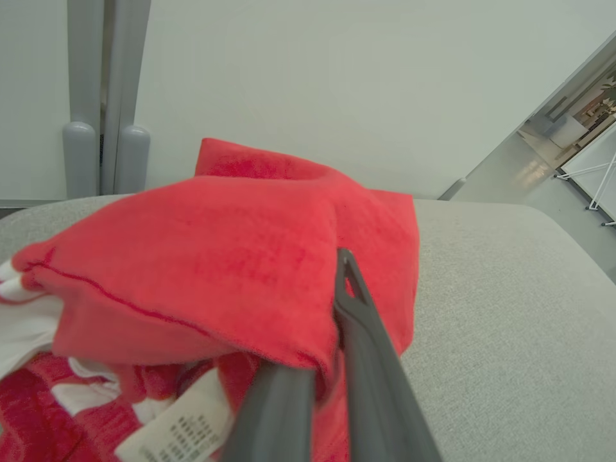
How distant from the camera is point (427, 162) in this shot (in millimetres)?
841

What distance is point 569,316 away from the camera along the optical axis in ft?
1.444

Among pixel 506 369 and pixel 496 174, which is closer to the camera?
pixel 506 369

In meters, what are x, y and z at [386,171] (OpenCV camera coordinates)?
(0.203, -0.152, 0.806)

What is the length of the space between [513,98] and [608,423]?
28.48 inches

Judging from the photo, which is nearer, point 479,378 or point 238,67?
point 479,378

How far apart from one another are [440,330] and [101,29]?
0.515 metres

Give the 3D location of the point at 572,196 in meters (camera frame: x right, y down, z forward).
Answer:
(2.236, -0.301, 2.528)

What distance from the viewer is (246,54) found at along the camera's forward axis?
0.473m

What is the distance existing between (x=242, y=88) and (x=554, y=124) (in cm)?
371.5

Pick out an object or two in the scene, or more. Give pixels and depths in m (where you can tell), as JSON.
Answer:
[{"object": "clothing", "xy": [197, 256]}, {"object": "printed care label", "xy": [183, 429]}, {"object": "seat", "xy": [518, 307], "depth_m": 0.390}]

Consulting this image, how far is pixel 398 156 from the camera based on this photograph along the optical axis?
774 millimetres

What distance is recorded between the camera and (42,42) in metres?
0.372

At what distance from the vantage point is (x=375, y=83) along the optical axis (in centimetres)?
59.0

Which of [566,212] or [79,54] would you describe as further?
[566,212]

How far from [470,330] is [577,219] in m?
2.645

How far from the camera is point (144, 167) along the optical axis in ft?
1.756

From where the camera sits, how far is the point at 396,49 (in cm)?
55.1
